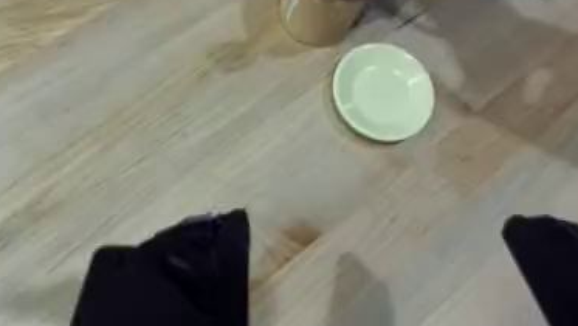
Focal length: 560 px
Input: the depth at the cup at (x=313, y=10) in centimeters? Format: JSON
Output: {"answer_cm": 41.6}
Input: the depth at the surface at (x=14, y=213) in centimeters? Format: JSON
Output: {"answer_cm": 35.8}
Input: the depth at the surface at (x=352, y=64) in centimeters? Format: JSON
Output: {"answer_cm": 43.8}
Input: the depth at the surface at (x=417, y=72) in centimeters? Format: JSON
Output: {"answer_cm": 44.6}
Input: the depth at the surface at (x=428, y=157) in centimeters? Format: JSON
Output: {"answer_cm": 43.8}
